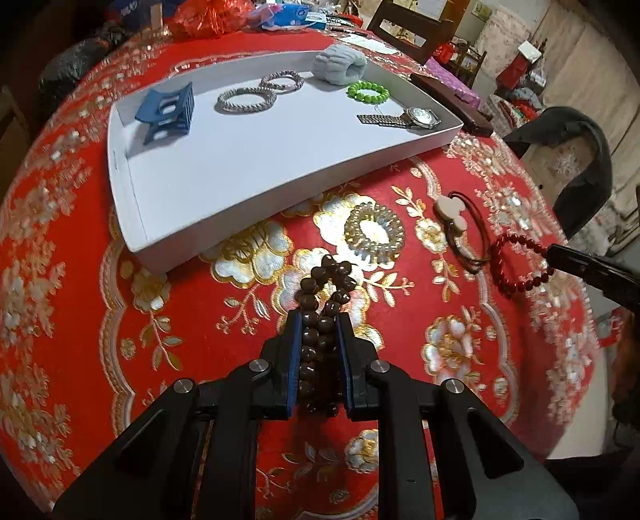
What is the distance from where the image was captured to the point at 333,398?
0.113 metres

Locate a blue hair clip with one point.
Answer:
(168, 112)

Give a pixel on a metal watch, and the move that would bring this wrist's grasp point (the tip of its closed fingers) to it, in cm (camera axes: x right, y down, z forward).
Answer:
[404, 118], offset (10.1, -19.9, 10.4)

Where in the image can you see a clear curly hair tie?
(374, 232)

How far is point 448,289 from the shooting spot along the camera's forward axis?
0.516ft

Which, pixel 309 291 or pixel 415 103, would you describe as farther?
pixel 415 103

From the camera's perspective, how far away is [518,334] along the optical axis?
15.2 cm

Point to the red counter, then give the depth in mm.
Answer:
(192, 320), 120 mm

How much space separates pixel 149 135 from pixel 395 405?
0.832ft

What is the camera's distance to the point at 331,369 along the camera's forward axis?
118 mm

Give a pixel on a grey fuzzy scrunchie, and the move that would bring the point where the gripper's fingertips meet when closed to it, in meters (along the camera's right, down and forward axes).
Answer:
[340,67], offset (0.028, -0.263, 0.092)

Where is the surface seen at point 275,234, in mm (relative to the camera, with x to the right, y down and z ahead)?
(-26, -18, 151)

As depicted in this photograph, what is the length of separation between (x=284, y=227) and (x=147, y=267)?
88 millimetres

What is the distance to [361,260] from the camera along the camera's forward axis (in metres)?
0.154

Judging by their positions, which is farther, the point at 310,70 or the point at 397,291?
the point at 310,70

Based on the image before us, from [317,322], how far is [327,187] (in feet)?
0.303

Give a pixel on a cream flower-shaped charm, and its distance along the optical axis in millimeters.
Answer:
[452, 211], 183 millimeters

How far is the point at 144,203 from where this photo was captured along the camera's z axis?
0.467ft

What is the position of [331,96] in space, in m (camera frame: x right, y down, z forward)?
(0.017, -0.192, 0.238)

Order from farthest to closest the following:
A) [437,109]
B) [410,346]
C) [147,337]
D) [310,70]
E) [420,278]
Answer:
[310,70] → [437,109] → [420,278] → [410,346] → [147,337]

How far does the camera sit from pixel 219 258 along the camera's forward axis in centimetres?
13.8

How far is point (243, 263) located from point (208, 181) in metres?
0.071

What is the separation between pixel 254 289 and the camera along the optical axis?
134mm
